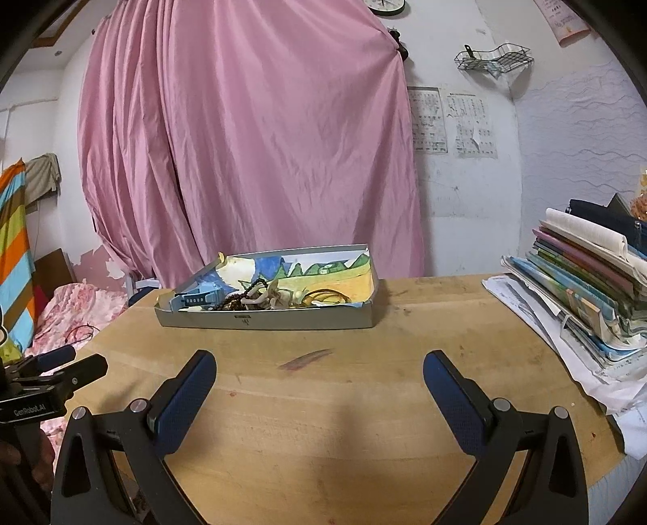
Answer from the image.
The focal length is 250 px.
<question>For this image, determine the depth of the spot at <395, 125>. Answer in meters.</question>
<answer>Approx. 0.71 meters.</answer>
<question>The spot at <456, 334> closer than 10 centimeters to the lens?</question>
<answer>No.</answer>
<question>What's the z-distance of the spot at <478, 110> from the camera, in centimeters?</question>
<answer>Approx. 66 centimeters.</answer>
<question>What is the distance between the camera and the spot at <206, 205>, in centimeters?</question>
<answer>Approx. 91 centimeters.</answer>
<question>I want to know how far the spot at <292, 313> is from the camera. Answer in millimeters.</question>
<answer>Approx. 298 millimeters.</answer>
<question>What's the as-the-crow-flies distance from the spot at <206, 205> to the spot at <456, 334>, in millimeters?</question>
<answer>Approx. 975 millimeters.</answer>
